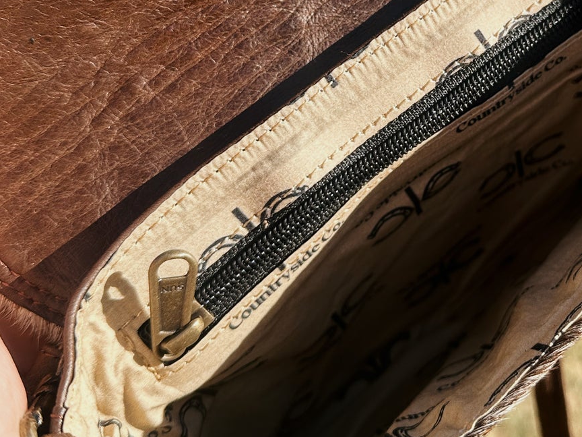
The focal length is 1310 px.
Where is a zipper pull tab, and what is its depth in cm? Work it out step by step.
Position in the image: (174, 307)
Edges: (174, 251), (174, 357)
Size in pixels = 357 − 251 = 106 px
Real size ≈ 2.6 cm
Depth = focal length × real size ÷ size in pixels = 1310 × 2.6 ÷ 106 = 32.1 cm
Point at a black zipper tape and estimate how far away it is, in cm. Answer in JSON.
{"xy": [430, 121], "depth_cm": 35.3}
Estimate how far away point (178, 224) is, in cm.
32.0
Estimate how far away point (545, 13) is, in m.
0.361
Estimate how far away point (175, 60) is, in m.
0.327
